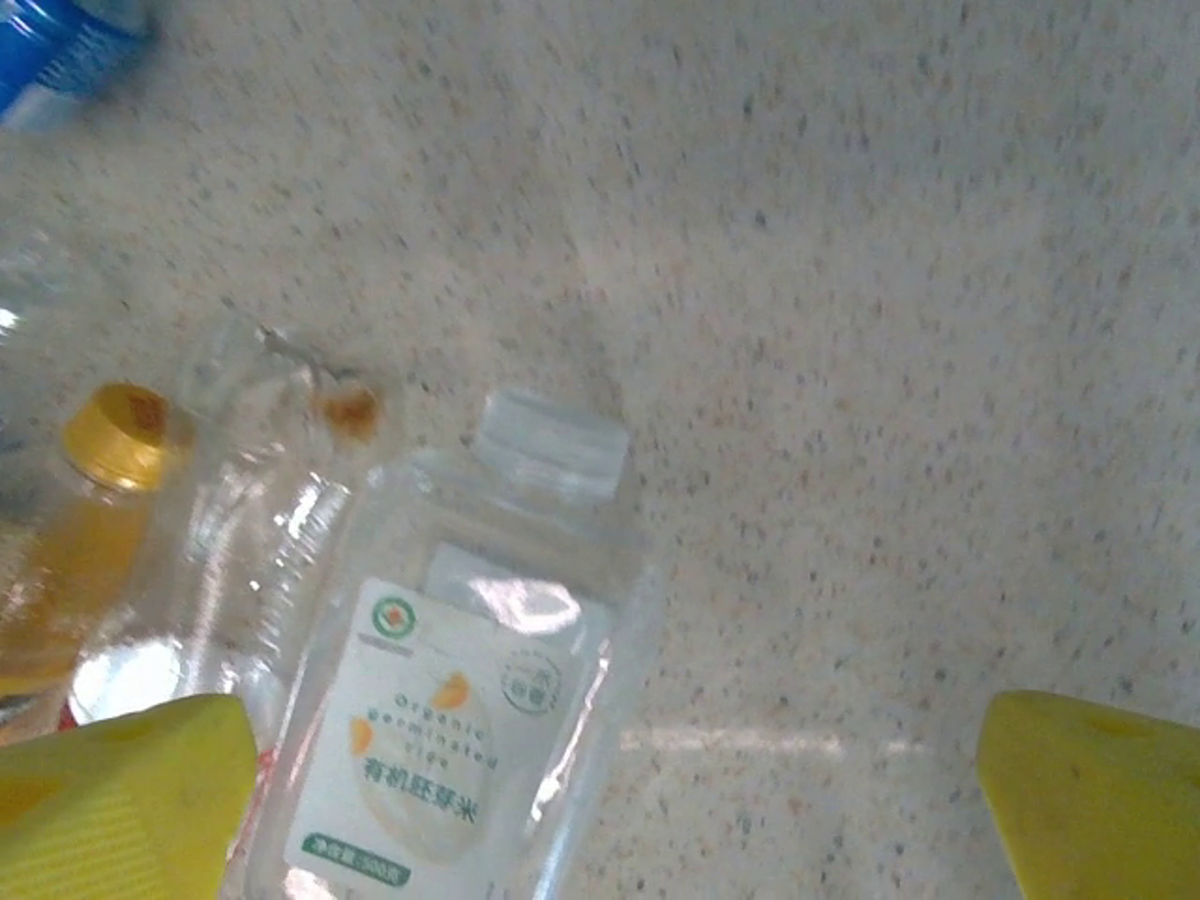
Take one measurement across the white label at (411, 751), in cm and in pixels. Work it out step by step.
Physical size: about 5.9 cm
Edge pixels: (323, 722), (535, 793)
Size in the image = sqrt((535 - 323)^2 + (793 - 722)^2) = 224 px
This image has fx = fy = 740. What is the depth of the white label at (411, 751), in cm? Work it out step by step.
Distance from the camera = focal length * physical size / size in the image = 740 * 5.9 / 224 = 19.5 cm
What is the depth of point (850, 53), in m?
0.20
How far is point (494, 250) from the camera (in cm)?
22.5
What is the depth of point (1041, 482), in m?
0.21
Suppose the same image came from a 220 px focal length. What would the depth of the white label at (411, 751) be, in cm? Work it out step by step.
Distance from the camera = focal length * physical size / size in the image = 220 * 5.9 / 224 = 5.8 cm
